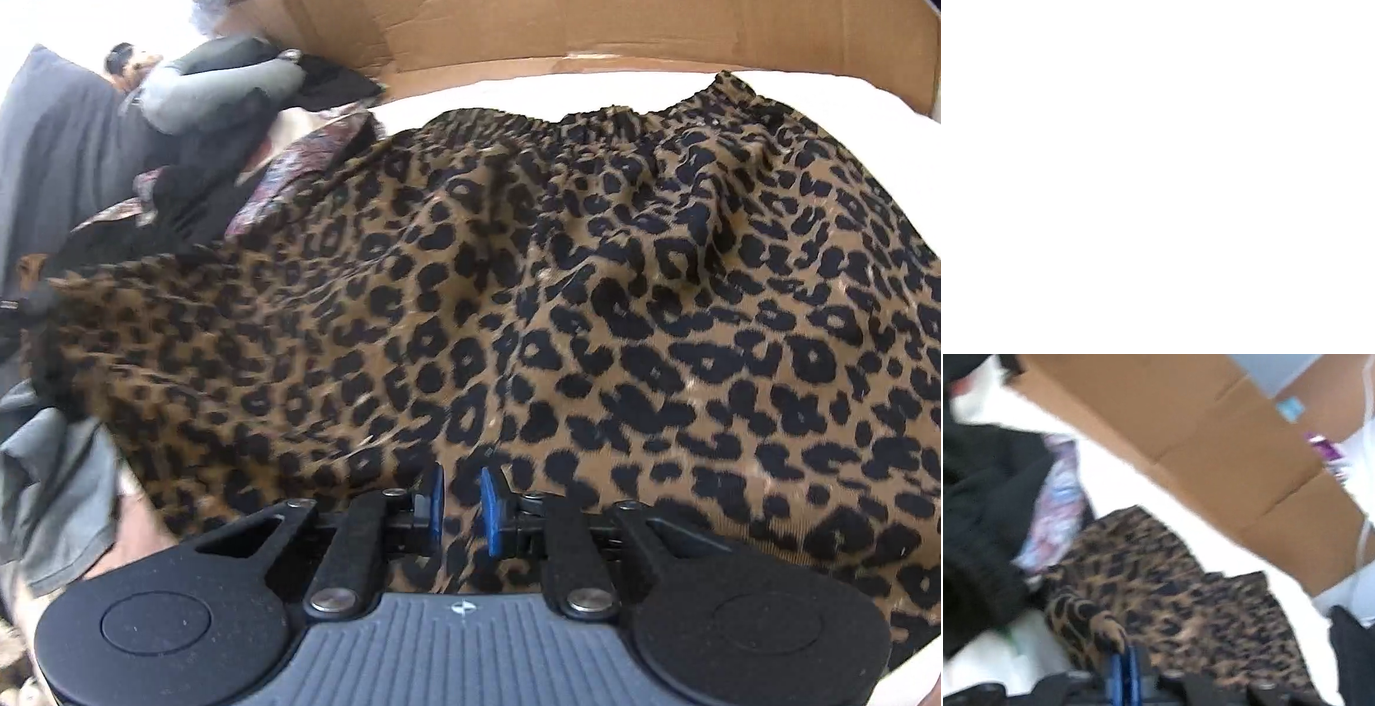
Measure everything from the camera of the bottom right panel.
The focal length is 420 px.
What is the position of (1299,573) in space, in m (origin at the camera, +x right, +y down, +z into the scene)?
(0.305, 0.089, 0.845)

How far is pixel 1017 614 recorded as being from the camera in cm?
28.6

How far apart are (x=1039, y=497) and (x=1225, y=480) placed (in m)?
0.470

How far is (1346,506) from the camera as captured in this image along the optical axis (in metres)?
0.738

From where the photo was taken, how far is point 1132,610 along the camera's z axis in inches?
16.10

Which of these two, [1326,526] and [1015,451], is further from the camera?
[1326,526]

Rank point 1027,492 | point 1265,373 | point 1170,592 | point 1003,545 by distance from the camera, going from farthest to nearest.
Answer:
1. point 1265,373
2. point 1170,592
3. point 1027,492
4. point 1003,545

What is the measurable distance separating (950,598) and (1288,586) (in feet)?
2.175

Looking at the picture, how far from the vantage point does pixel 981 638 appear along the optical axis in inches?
11.30

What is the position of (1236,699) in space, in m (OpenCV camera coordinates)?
(0.020, 0.041, 0.093)

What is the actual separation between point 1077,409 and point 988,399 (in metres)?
0.253

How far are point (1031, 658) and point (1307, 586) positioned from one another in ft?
2.305

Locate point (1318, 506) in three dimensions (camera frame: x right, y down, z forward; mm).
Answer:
(309, -48, 751)

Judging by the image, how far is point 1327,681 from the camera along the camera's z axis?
69.3cm

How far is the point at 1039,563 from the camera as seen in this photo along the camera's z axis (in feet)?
1.008

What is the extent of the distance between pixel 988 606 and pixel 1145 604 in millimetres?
198

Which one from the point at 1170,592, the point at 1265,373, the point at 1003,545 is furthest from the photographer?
the point at 1265,373

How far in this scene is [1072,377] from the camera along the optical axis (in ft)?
2.177

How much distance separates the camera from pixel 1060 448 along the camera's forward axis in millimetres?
425

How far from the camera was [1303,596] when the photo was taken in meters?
0.782

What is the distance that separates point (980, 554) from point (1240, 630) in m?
0.384

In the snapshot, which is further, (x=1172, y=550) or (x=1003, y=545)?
(x=1172, y=550)

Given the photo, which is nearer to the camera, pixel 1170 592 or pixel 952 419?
pixel 952 419
